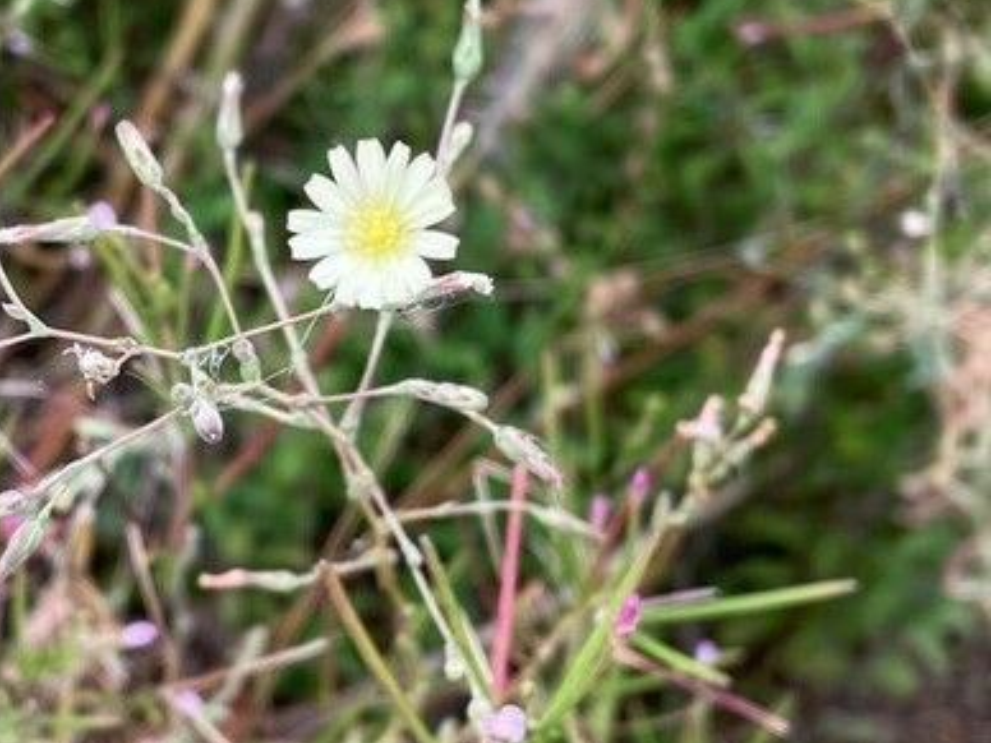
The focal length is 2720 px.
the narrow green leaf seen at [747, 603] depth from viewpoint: 29cm
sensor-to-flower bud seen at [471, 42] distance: 26cm
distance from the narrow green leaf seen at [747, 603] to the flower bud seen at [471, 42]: 7cm
